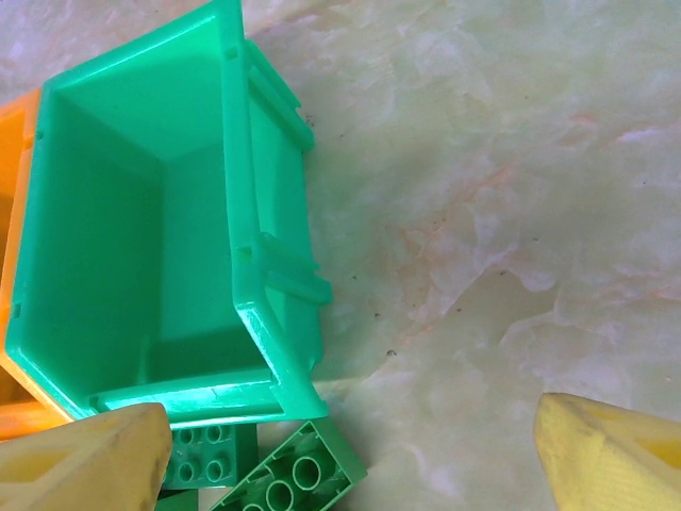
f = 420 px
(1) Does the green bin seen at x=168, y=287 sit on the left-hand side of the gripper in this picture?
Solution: Yes
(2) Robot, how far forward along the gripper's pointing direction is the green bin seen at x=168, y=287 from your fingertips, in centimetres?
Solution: 14.8 centimetres
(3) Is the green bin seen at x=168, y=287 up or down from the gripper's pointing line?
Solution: Down
